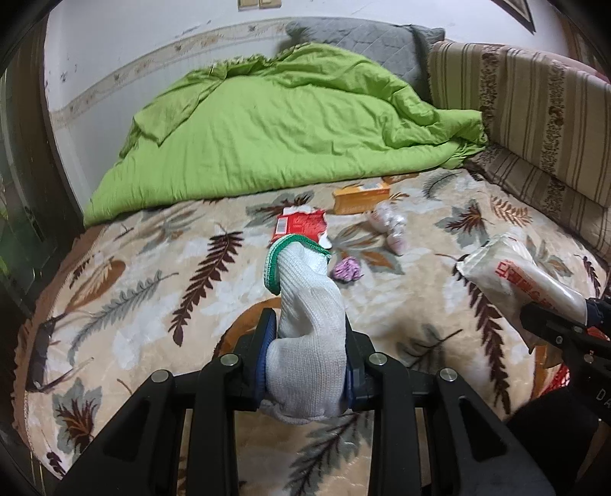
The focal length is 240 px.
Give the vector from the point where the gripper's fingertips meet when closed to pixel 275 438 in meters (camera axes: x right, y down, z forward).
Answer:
(-0.023, 0.119, 0.018)

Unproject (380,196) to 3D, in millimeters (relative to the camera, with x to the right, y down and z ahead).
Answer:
(136, -102, 392)

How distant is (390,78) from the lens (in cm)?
55.9

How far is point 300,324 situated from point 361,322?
16.6 cm

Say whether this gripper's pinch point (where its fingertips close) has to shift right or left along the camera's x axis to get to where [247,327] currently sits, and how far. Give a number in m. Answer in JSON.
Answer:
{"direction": "left", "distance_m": 0.062}

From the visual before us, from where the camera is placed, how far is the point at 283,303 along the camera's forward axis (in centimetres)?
10.0

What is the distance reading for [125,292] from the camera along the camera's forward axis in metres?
0.299

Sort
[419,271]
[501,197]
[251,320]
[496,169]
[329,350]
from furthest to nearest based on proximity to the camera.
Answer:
1. [496,169]
2. [501,197]
3. [419,271]
4. [251,320]
5. [329,350]

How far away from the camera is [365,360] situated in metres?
0.077

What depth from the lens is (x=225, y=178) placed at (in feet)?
1.672

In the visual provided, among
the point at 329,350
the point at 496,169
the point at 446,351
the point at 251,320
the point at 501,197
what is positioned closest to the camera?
the point at 329,350

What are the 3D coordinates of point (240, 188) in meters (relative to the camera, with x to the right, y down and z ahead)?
(-0.149, -0.153, 0.517)

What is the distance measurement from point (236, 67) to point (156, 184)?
1.507 feet

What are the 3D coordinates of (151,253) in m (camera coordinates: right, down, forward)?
(-0.290, -0.002, 0.378)

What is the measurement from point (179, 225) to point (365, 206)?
1.244ft

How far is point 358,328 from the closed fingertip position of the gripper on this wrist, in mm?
123

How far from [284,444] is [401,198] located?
1.443 ft

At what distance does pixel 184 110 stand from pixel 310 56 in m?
0.449

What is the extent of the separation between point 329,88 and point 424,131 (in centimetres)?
32.6

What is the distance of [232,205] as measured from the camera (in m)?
0.491

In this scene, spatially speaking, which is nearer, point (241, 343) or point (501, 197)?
point (241, 343)

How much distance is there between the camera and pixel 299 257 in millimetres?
116

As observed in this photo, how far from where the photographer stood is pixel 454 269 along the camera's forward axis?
279mm

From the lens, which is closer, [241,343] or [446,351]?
[241,343]

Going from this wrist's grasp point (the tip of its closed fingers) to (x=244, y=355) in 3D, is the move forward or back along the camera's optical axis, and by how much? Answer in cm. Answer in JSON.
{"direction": "back", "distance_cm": 4.8}

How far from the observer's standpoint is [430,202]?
1.417 ft

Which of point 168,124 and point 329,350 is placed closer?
point 329,350
